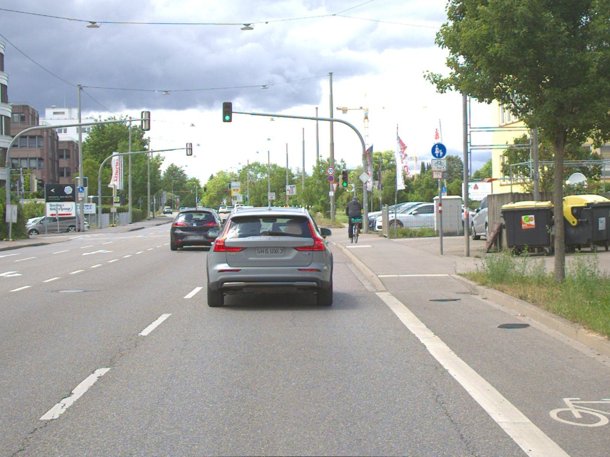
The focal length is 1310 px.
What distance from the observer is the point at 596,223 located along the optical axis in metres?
32.6

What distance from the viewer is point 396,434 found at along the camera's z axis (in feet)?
28.1

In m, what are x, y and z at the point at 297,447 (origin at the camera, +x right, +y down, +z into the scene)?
(-0.05, 1.35, 8.11)

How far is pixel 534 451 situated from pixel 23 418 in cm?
348

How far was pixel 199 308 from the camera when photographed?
740 inches

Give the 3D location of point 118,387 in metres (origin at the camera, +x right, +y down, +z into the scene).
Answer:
(-1.51, 1.28, 10.62)

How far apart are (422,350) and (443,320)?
3.47m

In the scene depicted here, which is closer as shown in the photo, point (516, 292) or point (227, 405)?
point (227, 405)

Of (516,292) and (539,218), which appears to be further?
(539,218)

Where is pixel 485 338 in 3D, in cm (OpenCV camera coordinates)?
(201, 122, 1455)

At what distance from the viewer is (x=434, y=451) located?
7.94 meters

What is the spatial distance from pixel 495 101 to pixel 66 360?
1238 centimetres

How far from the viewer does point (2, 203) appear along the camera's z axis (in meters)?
62.2

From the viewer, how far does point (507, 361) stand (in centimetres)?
1261

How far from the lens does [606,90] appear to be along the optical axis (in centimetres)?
2033

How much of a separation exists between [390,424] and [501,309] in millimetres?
9920

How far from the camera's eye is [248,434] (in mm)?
8522

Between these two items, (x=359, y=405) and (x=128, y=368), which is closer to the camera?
(x=359, y=405)

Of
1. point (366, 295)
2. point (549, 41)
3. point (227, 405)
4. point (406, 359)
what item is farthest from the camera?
point (366, 295)

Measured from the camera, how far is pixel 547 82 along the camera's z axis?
69.4 ft

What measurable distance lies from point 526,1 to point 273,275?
6.04 m

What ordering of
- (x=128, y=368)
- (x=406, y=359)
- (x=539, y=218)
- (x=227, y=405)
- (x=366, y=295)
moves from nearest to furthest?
1. (x=227, y=405)
2. (x=128, y=368)
3. (x=406, y=359)
4. (x=366, y=295)
5. (x=539, y=218)

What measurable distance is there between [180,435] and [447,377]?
11.8 ft
